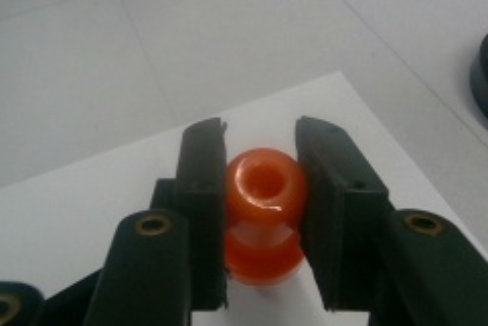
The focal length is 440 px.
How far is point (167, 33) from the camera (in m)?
0.193
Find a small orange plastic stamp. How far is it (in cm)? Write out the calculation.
Location: (266, 179)
Edge pixels: (264, 284), (268, 149)
Size in pixels = √((268 − 264)² + (284 − 149)²) = 135 px
True size ≈ 3.0 cm
Depth = focal length × true size / size in pixels = 440 × 3.0 / 135 = 9.8 cm
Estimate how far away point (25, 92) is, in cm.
17.7
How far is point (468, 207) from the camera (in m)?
0.133
